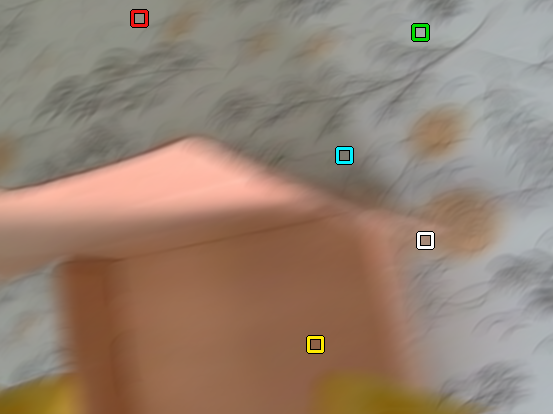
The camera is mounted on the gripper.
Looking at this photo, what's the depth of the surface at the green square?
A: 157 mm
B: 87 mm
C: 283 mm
C
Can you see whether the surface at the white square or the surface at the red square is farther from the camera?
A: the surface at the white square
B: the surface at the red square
B
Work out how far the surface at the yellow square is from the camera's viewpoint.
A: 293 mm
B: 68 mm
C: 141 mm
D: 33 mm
A
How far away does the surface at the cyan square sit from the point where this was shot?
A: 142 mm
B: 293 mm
B
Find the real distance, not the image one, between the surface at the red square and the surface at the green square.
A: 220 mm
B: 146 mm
B
